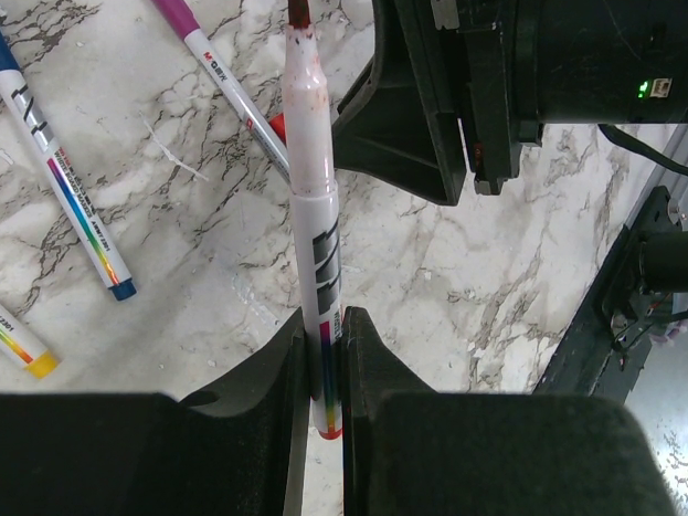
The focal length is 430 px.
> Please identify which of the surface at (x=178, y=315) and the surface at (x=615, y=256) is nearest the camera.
The surface at (x=178, y=315).
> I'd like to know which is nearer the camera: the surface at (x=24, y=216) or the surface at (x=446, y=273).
The surface at (x=24, y=216).
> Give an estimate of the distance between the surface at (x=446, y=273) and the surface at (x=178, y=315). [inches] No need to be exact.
Approx. 7 inches.
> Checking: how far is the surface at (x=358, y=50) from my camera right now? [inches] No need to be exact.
Approx. 11 inches.
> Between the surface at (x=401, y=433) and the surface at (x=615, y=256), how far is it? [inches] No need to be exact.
Approx. 19 inches.
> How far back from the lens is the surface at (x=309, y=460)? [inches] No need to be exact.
Approx. 10 inches.
